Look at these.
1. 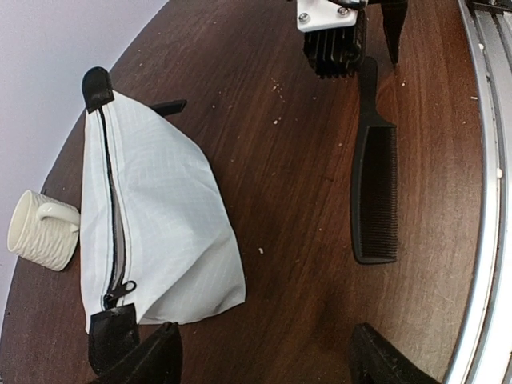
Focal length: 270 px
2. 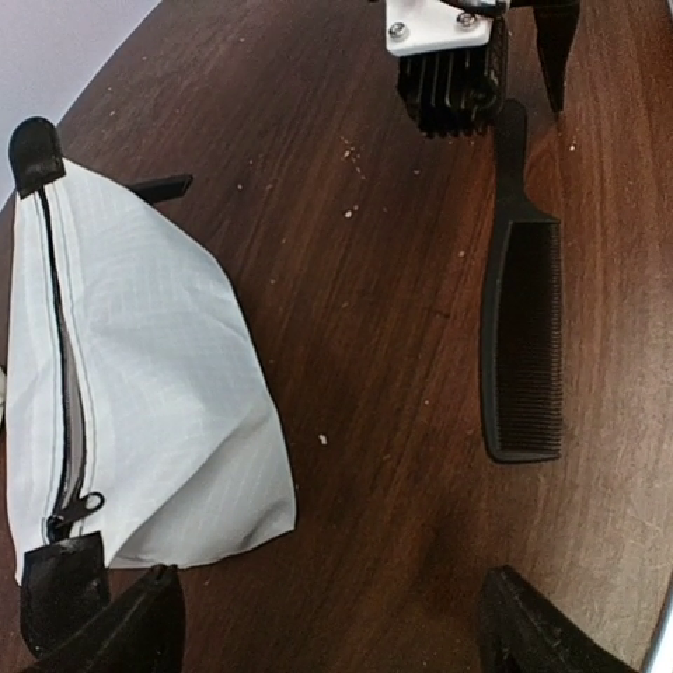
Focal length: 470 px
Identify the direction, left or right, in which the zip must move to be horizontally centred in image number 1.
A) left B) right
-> B
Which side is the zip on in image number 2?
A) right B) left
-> B
